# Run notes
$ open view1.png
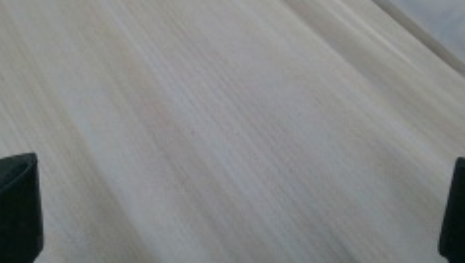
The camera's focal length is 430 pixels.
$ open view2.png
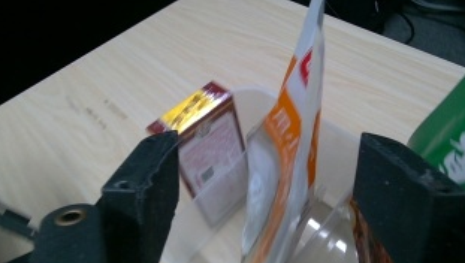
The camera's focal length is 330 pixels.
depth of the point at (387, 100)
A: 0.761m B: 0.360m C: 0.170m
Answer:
B
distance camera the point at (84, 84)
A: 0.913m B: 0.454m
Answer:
B
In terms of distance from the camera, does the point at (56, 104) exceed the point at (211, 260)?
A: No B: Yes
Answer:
B
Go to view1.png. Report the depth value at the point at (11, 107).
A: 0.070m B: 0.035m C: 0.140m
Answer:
C
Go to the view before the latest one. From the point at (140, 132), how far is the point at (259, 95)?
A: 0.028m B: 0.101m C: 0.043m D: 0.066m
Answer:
C
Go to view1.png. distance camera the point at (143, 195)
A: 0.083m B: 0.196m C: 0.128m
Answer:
C
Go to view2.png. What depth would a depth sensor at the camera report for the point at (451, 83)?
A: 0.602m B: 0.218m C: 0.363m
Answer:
C
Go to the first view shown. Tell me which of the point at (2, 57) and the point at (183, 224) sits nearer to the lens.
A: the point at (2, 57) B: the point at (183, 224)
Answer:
B
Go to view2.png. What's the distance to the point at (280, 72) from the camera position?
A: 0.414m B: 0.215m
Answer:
A
